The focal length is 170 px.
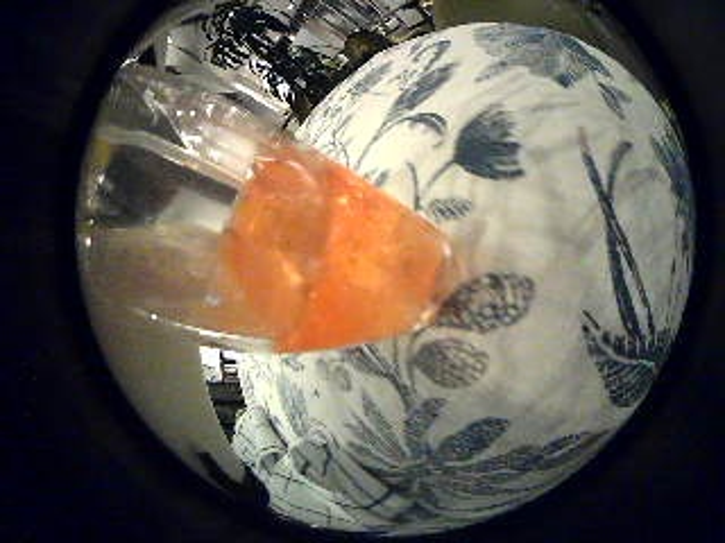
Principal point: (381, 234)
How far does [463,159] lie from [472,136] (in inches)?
0.49

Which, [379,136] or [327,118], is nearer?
[379,136]

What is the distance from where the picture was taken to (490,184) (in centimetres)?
5.5

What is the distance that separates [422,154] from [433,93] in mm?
51

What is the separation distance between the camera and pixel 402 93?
113 mm

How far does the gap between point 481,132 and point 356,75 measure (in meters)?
0.28

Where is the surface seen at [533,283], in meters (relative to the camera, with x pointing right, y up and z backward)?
(0.043, -0.017, -0.038)

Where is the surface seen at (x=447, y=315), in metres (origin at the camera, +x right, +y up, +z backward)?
(0.021, -0.030, -0.052)

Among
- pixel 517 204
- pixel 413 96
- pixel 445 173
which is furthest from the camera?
pixel 413 96

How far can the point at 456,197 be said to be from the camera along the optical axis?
0.207 ft

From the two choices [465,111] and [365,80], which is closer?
[465,111]

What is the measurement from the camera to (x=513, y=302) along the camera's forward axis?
0.133 ft

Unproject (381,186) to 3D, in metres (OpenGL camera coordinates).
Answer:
(-0.003, 0.022, -0.094)

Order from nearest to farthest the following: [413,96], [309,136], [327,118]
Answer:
[413,96], [327,118], [309,136]

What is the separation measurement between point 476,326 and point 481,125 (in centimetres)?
8.0

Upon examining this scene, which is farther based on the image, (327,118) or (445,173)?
(327,118)

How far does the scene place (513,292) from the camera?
42 mm

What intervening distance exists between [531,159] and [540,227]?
0.03 metres

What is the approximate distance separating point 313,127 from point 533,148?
33.0 cm

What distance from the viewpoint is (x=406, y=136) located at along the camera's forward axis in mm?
93

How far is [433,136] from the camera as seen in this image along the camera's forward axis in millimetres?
80

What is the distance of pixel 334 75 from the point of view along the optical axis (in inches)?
41.43

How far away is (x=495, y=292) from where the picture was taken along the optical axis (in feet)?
0.15
